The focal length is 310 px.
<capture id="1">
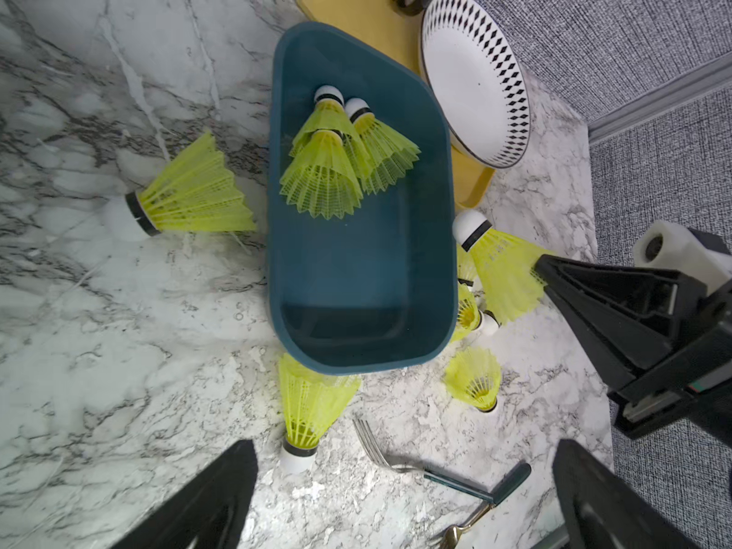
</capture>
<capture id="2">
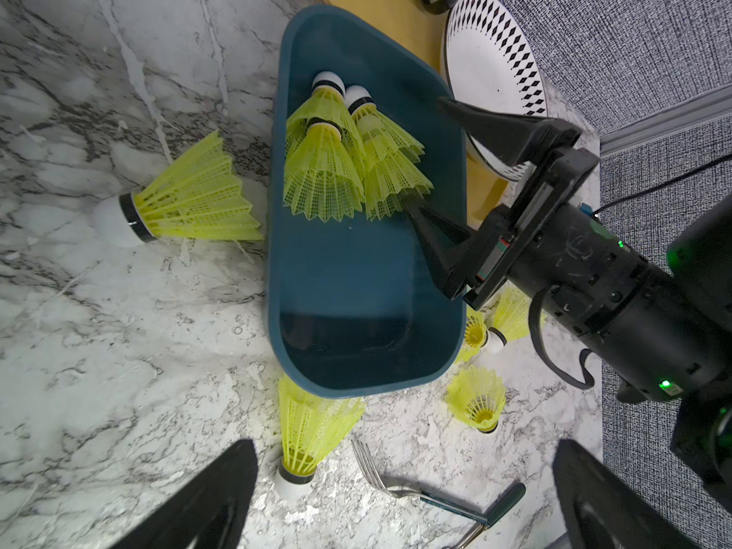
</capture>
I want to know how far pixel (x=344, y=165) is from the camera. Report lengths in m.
Approx. 0.218 m

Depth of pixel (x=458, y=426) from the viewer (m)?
Approx. 0.336 m

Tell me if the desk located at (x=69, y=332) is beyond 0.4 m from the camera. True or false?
False

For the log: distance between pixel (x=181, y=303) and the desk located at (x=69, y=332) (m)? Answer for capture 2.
Approx. 0.051 m

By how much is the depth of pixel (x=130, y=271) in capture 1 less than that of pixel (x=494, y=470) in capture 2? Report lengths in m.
0.150 m

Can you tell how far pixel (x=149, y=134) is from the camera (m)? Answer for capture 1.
Approx. 0.229 m

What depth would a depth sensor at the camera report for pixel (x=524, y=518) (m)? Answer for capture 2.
Approx. 0.392 m

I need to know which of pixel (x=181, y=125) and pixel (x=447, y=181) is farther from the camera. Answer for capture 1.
Pixel (x=447, y=181)

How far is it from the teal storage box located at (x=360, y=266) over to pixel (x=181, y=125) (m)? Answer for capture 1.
Approx. 0.168 m

